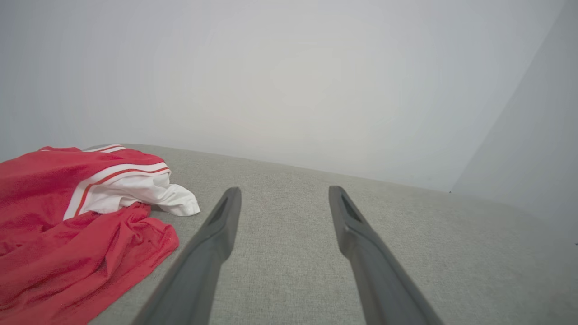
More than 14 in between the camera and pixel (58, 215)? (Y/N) N
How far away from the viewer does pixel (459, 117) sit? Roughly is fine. approximately 62 cm
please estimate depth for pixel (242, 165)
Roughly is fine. approximately 41 cm
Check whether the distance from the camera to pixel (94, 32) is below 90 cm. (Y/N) Y
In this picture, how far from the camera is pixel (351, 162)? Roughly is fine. approximately 66 cm
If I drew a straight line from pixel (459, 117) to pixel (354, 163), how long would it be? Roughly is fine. approximately 32 cm
